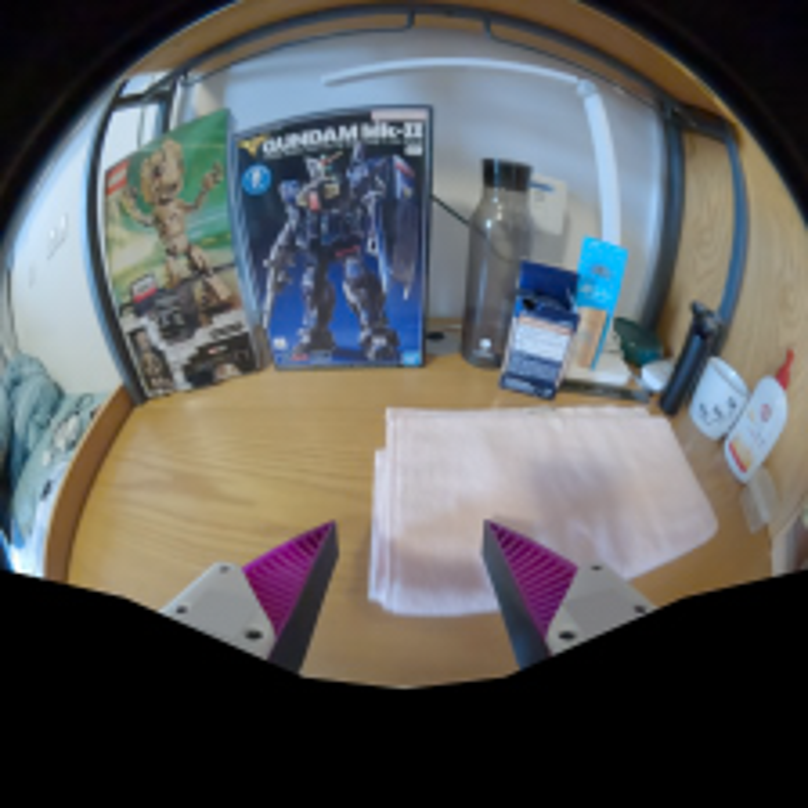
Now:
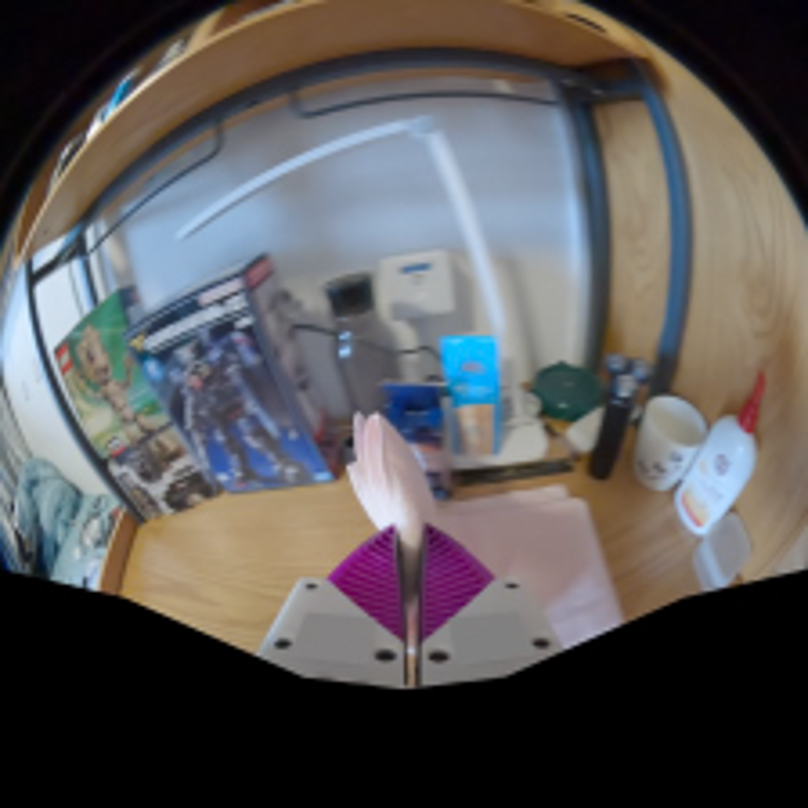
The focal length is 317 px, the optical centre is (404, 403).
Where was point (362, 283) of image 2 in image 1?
[520, 167]
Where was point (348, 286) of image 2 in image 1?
[507, 164]
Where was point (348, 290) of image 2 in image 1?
[506, 166]
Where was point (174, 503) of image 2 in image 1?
[196, 375]
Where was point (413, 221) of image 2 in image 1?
[536, 153]
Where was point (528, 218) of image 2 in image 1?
[622, 189]
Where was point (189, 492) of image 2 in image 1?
[222, 361]
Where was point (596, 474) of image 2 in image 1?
[666, 409]
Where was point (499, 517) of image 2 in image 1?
[603, 422]
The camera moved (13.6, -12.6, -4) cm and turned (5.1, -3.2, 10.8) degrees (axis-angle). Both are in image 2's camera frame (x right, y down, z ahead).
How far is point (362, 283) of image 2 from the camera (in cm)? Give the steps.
In image 1: (520, 167)
Lens distortion: too large to triangulate
Depth by eye ≈ 30.3 cm
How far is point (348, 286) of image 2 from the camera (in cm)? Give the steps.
In image 1: (507, 164)
Lens distortion: too large to triangulate
Depth by eye ≈ 30.1 cm
